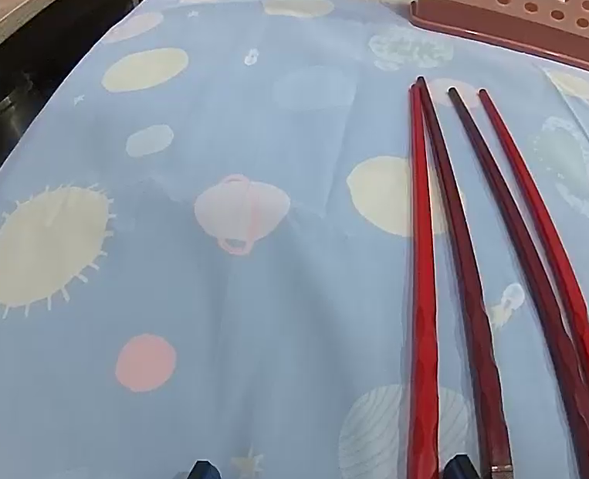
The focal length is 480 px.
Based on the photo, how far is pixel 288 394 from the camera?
12.7 centimetres

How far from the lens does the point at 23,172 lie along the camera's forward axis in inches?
8.37

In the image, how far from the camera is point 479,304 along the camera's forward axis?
5.65 inches

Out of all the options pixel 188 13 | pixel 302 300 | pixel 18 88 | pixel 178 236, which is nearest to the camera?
pixel 302 300

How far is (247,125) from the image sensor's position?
215mm

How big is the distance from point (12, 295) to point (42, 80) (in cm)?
51.0

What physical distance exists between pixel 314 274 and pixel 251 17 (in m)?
0.228

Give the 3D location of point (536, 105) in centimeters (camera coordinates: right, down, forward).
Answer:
(12.8, -7.9, 22.9)

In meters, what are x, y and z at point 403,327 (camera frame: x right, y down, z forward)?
(0.033, 0.026, 0.140)

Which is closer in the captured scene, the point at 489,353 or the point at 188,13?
the point at 489,353

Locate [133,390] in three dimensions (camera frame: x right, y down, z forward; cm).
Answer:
(-4.8, 4.3, 13.0)

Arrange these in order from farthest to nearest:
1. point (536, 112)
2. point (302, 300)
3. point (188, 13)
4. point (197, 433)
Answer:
point (188, 13) > point (536, 112) > point (302, 300) > point (197, 433)

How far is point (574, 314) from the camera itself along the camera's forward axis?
0.139 m

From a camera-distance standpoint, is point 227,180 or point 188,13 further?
point 188,13

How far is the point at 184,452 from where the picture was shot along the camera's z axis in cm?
11.7

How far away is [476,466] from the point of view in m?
0.109

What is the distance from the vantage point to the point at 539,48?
278 millimetres

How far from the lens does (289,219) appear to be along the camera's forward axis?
0.565 feet

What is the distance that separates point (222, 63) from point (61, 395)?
199 millimetres

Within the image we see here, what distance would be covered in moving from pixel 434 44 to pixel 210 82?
0.138 metres

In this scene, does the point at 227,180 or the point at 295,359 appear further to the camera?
the point at 227,180

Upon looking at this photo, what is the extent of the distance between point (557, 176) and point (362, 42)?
0.144m

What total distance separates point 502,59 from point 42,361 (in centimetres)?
29.2
